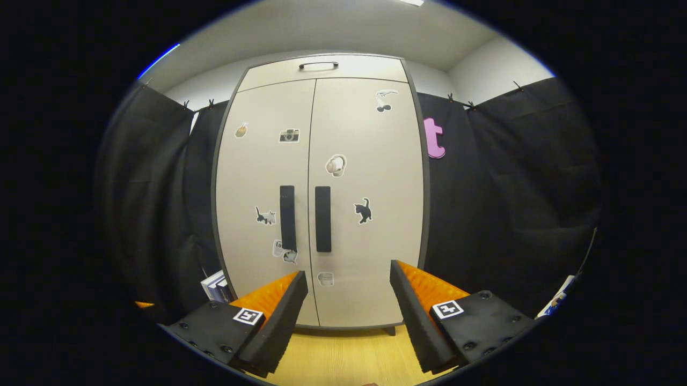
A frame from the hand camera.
the point at 435,271 depth beyond the point at 223,190	64.1 cm
the shoe cabinet seen at 319,198 depth from viewpoint	33.3 cm
camera depth of the point at 314,223	36.4 cm
sensor-to-point at 419,113 distance	36.3 cm
the point at 362,277 observed depth	37.3 cm
the point at 362,262 camera depth	37.1 cm
sensor-to-point at 329,265 distance	37.1 cm
distance between the shoe cabinet seen at 319,198 and the point at 329,265	18.3 cm
